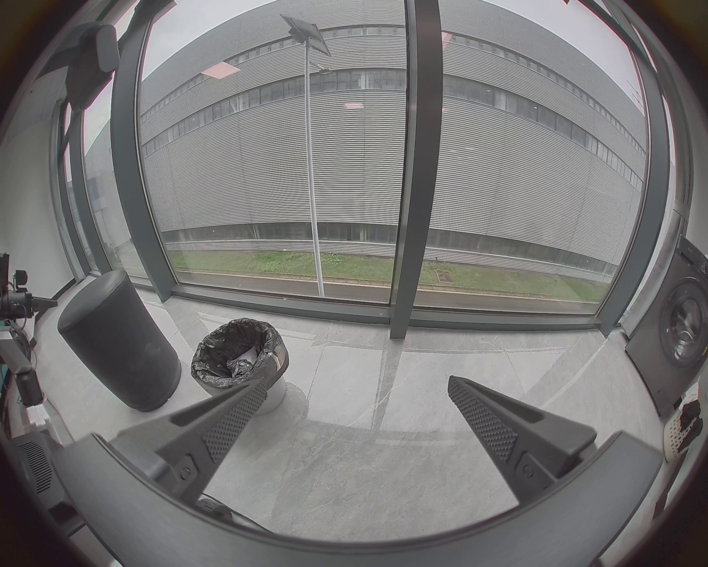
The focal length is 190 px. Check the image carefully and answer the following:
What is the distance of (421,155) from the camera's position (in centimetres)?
41.8

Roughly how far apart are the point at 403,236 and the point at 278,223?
0.51 meters

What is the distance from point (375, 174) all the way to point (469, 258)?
484mm

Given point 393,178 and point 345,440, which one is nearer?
point 345,440

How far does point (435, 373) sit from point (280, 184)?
0.92m

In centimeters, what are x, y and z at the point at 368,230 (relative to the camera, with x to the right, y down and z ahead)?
(5.9, -20.5, 71.7)

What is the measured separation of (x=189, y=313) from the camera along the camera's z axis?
0.88 m

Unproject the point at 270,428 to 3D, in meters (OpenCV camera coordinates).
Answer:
(-0.249, 0.433, 0.469)

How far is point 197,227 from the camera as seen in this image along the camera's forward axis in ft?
2.66

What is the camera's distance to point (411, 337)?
786mm

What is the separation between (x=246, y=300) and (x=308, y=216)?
0.56 m

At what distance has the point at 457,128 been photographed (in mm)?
448

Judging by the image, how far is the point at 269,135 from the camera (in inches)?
22.01

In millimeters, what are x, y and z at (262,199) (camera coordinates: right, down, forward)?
(-372, -348, 701)

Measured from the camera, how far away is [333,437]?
0.47m

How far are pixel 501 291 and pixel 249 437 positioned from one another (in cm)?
111.5

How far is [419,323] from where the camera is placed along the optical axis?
32.24 inches

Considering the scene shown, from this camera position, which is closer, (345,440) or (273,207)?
(345,440)

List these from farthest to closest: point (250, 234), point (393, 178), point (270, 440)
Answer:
point (250, 234)
point (393, 178)
point (270, 440)

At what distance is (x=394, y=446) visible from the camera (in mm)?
439

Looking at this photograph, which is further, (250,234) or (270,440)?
(250,234)

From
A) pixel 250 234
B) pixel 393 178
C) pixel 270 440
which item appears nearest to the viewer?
pixel 270 440

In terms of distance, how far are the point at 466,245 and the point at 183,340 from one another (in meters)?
1.33
